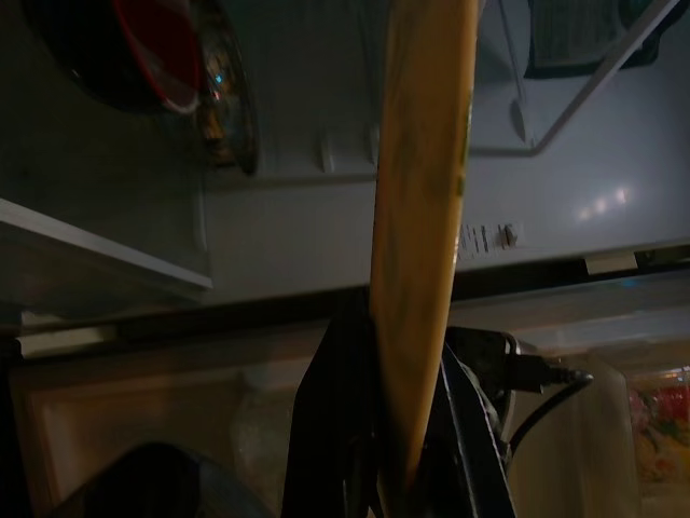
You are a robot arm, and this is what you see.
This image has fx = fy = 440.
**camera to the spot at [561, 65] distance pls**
42.6cm.

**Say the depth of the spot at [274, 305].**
48.6cm.

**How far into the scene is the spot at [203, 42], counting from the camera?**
41.3cm.

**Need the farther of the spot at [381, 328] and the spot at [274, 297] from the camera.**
The spot at [274, 297].

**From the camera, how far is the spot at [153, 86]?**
28.0cm.

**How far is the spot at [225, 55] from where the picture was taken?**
45.1cm.

